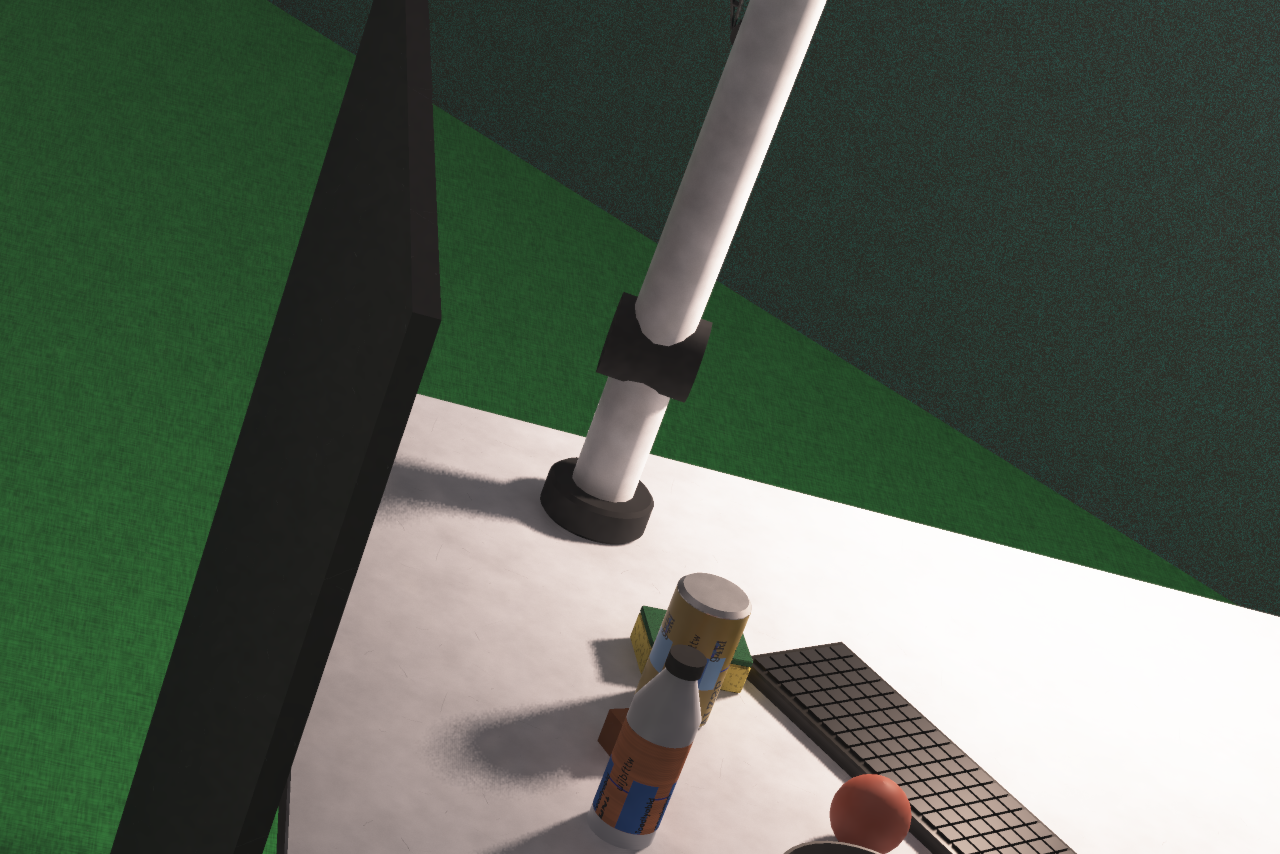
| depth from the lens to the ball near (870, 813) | 8.1 feet |
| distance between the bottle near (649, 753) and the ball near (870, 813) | 0.7 feet |
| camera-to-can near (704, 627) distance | 8.3 feet |
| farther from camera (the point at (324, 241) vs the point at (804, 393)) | The point at (804, 393) |
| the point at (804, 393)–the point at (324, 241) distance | 8.1 feet |
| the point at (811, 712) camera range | 8.7 feet |
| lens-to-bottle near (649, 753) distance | 7.7 feet |
